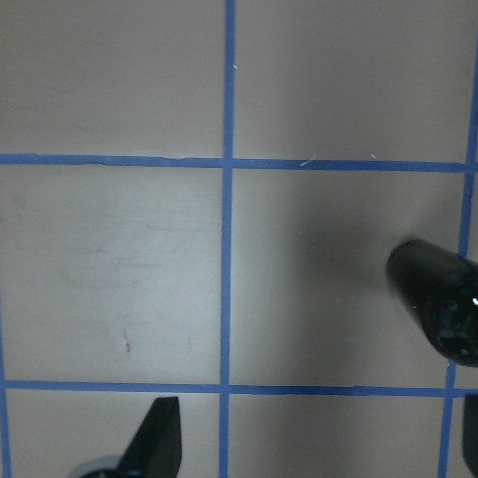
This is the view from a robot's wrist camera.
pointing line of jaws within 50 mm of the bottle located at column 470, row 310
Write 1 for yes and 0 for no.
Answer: 0
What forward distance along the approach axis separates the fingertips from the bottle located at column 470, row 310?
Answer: 5.7 in
